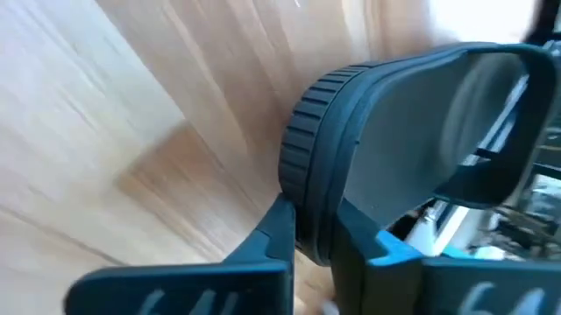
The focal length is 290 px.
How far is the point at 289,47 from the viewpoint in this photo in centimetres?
12.0

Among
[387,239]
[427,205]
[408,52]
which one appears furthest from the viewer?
[427,205]

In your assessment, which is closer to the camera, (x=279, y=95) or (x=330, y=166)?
(x=330, y=166)

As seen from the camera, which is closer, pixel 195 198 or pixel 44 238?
pixel 44 238

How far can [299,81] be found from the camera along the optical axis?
5.10 inches

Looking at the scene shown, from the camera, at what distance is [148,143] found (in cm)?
9.3

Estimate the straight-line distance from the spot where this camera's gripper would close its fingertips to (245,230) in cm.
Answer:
4.2

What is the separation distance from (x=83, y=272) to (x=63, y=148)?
42mm

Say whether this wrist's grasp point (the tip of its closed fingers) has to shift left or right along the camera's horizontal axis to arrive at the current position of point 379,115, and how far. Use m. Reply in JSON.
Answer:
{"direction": "right", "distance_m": 0.036}

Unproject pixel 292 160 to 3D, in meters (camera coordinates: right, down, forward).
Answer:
(0.002, 0.000, 0.101)

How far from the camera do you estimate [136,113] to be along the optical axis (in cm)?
8.8

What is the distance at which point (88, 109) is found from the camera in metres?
0.08

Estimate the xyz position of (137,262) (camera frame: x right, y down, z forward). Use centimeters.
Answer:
(-5.4, 3.8, 10.2)

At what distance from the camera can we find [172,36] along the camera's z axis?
88 mm

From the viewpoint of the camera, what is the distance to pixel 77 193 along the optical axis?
83 mm

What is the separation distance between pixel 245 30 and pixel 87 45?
5.1 cm

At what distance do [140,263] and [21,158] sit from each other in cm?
5.2

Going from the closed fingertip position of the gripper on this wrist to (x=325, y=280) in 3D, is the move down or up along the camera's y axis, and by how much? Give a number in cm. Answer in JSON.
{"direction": "down", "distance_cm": 7.1}

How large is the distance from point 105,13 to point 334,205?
8.5cm

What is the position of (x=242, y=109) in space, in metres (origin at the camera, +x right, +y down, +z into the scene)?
(-0.017, -0.020, 0.114)

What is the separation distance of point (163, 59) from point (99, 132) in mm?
29

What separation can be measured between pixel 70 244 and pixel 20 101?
4.4cm

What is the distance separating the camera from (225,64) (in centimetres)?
10.3

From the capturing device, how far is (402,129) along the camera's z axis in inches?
6.26

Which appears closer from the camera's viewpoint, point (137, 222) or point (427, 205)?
point (137, 222)

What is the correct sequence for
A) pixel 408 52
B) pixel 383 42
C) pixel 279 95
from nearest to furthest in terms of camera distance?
1. pixel 279 95
2. pixel 383 42
3. pixel 408 52

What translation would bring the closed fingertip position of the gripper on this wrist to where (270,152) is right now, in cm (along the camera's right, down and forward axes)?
(-1.8, -2.2, 2.2)
